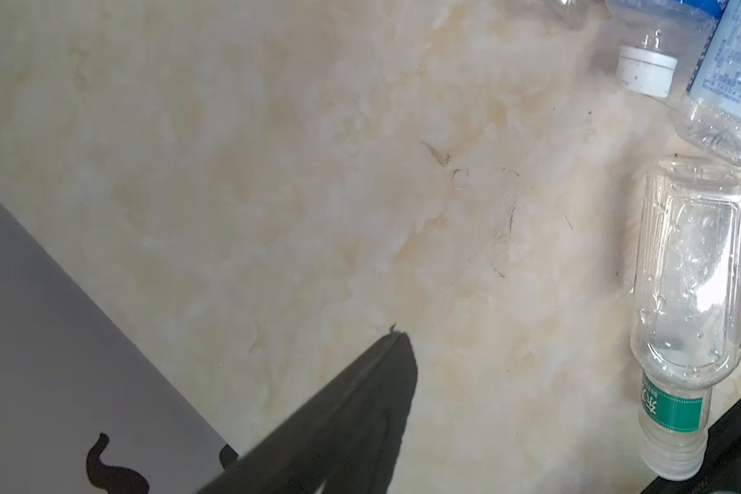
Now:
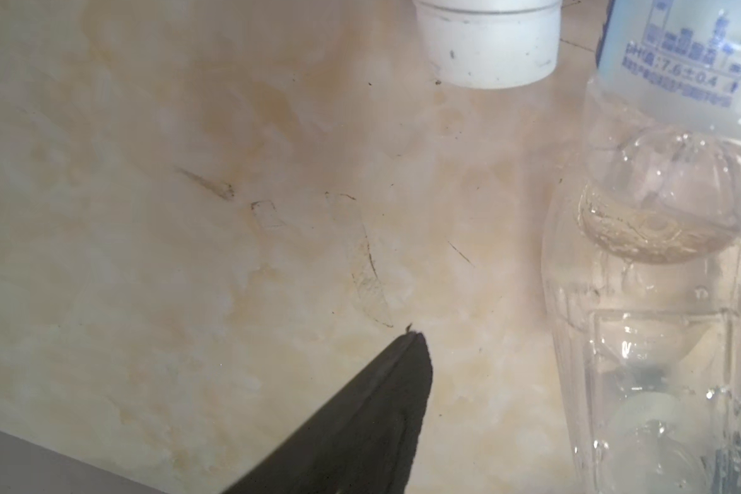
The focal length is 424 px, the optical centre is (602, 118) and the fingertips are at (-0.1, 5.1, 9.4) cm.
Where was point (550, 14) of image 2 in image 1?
[670, 71]
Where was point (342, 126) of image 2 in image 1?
[529, 129]
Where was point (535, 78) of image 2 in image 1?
[661, 95]
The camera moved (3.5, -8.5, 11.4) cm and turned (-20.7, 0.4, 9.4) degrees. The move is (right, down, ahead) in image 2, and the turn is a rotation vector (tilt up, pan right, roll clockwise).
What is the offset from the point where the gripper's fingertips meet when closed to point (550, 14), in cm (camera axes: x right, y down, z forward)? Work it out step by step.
In image 1: (670, 71)
Lens distortion: small
With the camera's turn undone = (670, 71) rotated by (20.7, -0.4, -9.4) degrees = (652, -110)
Parallax in y = -110 − 14 = -124 px
Pixels from centre = -110 − 118 = -228 px
Depth = (focal length × move down − pixels from centre × move ahead) / parallax = (424 × (-8.5) − (-228) × 11.4) / (-124) = (-3604 − (-2599.2)) / (-124) = -1004.8 / (-124) = 8.1 cm
Right of the camera = (x − centre x) × depth / focal length = (550 − 602) × 8.1 / 424 = -1.0 cm
Down from the camera = (y − centre y) × depth / focal length = (14 − 118) × 8.1 / 424 = -2.0 cm
From the fingertips = (right, down, depth) − fingertips = (-1.0, -2.0, 8.1) − (-0.1, 5.1, 9.4) = (-0.9, -7.1, -1.3) cm
If I closed now, would that point be between the fingertips? no
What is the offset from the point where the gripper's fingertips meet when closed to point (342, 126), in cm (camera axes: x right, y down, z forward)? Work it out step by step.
In image 1: (529, 129)
Lens distortion: small
With the camera's turn undone = (529, 129) rotated by (20.7, -0.4, -9.4) degrees = (512, -16)
Parallax in x = 512 − 342 = 170 px
Pixels from centre = 512 − 602 = -90 px
Depth = (focal length × move right − pixels from centre × move ahead) / parallax = (424 × 3.5 − (-90) × 11.4) / 170 = (1484 − (-1026)) / 170 = 2510 / 170 = 14.8 cm
Right of the camera = (x − centre x) × depth / focal length = (342 − 602) × 14.8 / 424 = -9.1 cm
Down from the camera = (y − centre y) × depth / focal length = (126 − 118) × 14.8 / 424 = 0.3 cm
From the fingertips = (right, down, depth) − fingertips = (-9.1, 0.3, 14.8) − (-0.1, 5.1, 9.4) = (-9.0, -4.8, 5.4) cm
If I closed now, would that point be between the fingertips? no
